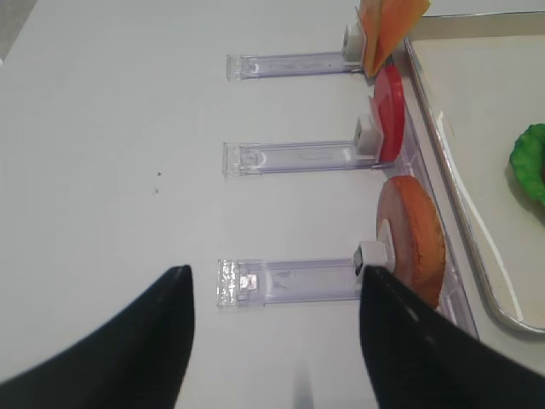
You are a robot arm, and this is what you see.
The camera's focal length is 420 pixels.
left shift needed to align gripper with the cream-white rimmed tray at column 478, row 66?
No

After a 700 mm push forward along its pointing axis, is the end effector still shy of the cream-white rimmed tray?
No

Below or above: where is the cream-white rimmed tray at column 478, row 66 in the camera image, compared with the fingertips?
Above

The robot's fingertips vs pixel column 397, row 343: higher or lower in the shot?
Higher

